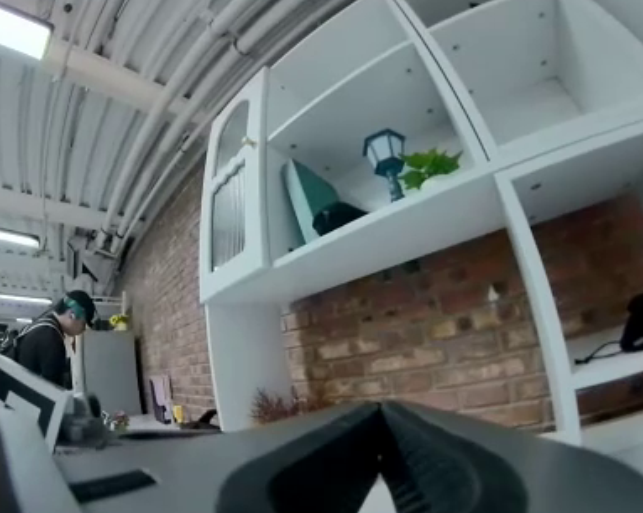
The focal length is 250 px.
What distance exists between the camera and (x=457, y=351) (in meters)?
0.498

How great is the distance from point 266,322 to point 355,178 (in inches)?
19.49

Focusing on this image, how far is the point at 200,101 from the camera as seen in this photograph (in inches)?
53.89

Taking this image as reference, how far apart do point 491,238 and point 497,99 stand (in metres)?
0.342

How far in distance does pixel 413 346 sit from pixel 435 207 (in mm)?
390

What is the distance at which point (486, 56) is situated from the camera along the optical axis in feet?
1.203

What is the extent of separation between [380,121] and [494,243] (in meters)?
0.389

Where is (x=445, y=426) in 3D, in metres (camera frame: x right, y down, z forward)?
(0.040, 0.058, 0.068)

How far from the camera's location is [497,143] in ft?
1.462

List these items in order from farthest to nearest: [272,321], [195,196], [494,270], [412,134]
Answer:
[195,196], [272,321], [412,134], [494,270]

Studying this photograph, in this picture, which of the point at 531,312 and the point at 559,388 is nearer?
the point at 559,388

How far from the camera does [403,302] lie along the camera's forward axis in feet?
1.996

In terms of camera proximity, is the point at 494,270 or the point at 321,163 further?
the point at 321,163

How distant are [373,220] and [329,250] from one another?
0.110 metres

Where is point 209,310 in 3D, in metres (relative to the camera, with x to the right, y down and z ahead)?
(-0.294, 0.137, 0.647)

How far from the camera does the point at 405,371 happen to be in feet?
1.880

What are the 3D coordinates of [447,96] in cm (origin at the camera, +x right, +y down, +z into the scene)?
(16.9, -23.6, 30.2)

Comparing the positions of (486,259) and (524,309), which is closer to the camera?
(524,309)

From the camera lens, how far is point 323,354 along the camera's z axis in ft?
2.473

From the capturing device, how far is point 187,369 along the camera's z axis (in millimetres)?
1409

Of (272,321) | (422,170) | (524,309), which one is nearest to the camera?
(422,170)

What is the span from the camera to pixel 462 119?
282 millimetres

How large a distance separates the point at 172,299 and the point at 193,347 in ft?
1.645
